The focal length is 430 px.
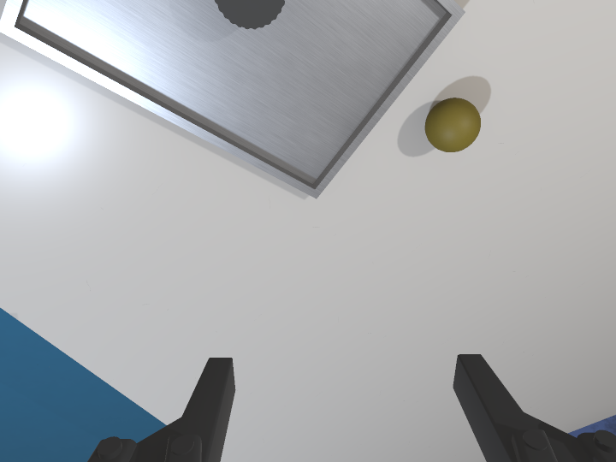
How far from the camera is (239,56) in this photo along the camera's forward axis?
27.6 cm

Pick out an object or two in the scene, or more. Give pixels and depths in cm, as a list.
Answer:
- ball [453, 125]: 30.1 cm
- tray [250, 79]: 28.7 cm

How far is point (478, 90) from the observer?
1.078ft

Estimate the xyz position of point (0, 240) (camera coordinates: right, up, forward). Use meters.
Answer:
(-0.234, -0.007, 0.325)

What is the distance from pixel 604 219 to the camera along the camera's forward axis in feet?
1.469

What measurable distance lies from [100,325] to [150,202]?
0.147m

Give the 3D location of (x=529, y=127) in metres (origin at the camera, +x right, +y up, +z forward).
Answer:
(0.186, 0.087, 0.358)

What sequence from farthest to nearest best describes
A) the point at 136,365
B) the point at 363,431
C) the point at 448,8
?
the point at 363,431 → the point at 136,365 → the point at 448,8

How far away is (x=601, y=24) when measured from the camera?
1.037 feet

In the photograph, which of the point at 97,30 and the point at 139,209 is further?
the point at 139,209

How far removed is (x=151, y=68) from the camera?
0.270 m

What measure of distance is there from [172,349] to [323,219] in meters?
0.210

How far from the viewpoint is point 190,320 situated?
41.6cm

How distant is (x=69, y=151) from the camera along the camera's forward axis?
11.61 inches

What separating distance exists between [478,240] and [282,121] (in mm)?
242

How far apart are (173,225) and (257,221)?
6.8 centimetres

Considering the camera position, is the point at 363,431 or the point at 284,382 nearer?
the point at 284,382

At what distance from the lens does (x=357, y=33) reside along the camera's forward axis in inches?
11.13
